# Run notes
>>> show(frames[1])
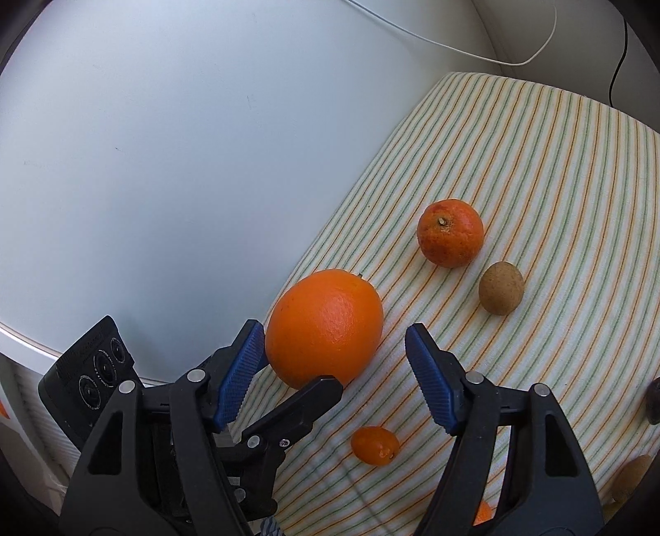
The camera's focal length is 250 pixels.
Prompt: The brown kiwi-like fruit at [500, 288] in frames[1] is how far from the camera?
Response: 0.094 metres

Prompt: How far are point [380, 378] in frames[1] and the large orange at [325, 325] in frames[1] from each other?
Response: 0.052 metres

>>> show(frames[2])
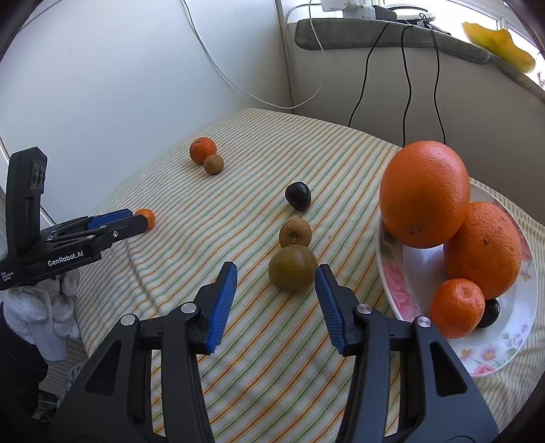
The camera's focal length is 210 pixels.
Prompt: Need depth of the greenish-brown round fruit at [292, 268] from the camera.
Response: 0.129 metres

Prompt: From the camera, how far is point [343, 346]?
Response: 0.061 metres

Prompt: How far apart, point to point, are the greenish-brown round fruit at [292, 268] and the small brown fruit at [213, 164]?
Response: 0.176 metres

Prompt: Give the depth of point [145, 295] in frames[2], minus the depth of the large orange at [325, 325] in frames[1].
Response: 0.035 metres

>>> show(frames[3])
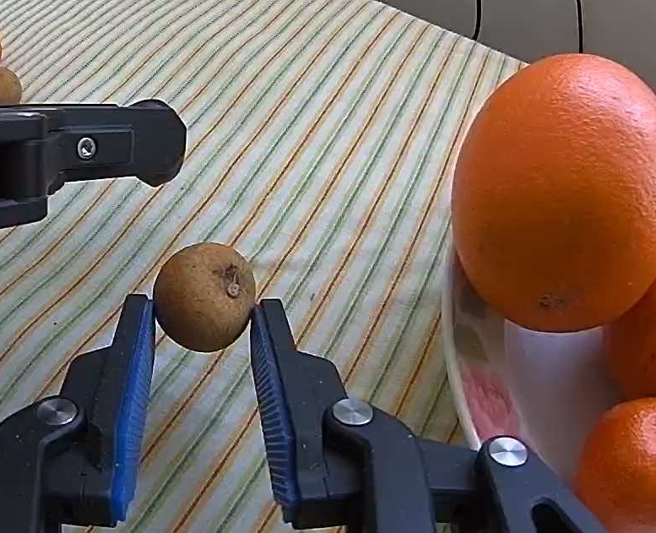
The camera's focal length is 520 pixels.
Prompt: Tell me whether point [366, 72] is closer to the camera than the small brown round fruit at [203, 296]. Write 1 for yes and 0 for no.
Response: 0

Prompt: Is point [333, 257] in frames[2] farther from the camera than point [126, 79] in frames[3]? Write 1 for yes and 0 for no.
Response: 0

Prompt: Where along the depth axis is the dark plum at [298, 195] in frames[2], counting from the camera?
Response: 0.182 metres

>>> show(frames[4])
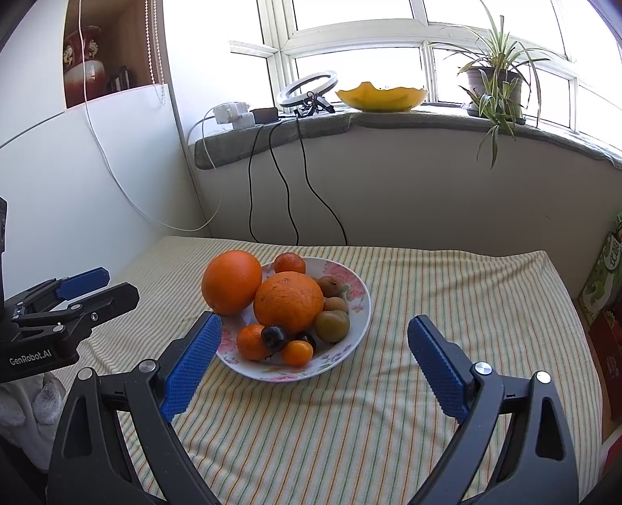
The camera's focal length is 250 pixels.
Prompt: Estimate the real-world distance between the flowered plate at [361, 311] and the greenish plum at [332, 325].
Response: 0.039 metres

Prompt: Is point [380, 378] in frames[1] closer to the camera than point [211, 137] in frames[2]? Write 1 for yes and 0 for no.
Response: 1

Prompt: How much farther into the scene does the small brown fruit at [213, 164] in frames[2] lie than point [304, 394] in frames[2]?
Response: 0.157 metres

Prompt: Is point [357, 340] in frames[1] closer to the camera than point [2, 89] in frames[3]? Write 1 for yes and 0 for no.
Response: 1

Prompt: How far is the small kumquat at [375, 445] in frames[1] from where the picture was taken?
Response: 0.107 metres

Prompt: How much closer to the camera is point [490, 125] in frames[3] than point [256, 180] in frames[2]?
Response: 0.118 metres

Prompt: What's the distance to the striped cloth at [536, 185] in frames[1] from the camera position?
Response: 0.109 metres

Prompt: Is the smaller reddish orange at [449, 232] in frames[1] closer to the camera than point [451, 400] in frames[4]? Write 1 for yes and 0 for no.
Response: 0

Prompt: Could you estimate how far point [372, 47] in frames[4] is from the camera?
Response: 0.827 metres

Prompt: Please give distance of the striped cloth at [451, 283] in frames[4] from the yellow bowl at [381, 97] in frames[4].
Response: 0.338 metres

